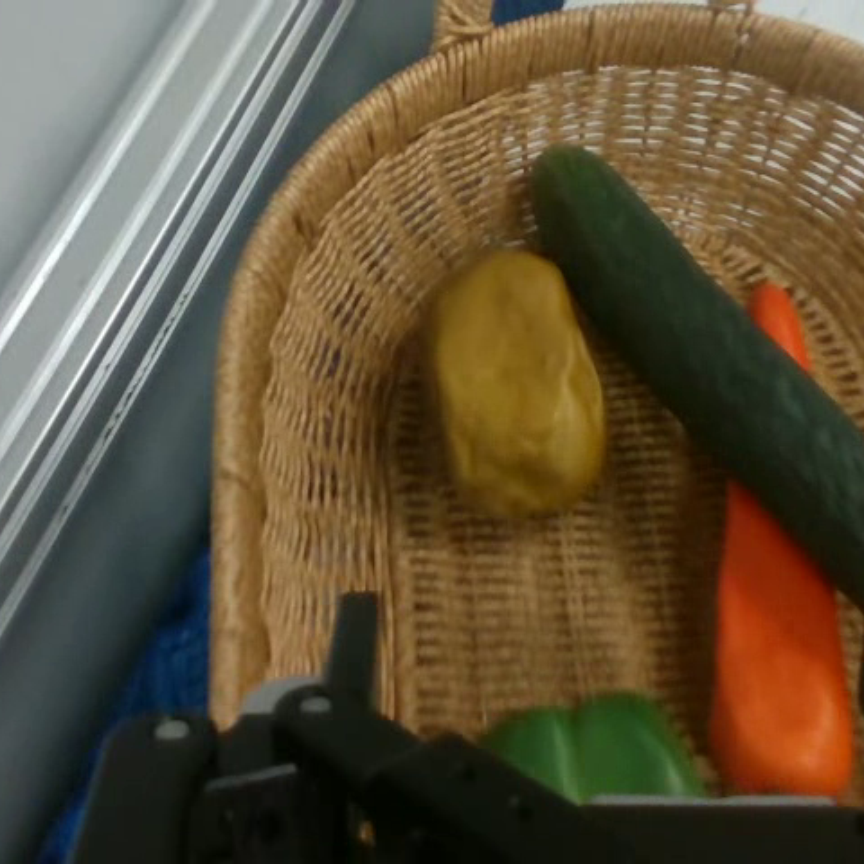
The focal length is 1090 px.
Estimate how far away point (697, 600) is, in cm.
35.8
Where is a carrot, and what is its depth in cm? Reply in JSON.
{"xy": [780, 650], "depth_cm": 32.0}
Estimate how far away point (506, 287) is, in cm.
35.6
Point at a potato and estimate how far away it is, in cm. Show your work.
Position in the image: (519, 405)
Edges: (487, 257), (545, 511)
Apparent span = √((545 - 487)² + (511 - 257)²) = 261 px
True span ≈ 8.8 cm
Distance = focal length × true span / apparent span = 1090 × 8.8 / 261 = 36.8 cm
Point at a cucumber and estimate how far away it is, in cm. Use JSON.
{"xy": [758, 405], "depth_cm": 33.8}
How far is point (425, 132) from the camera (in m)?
0.382
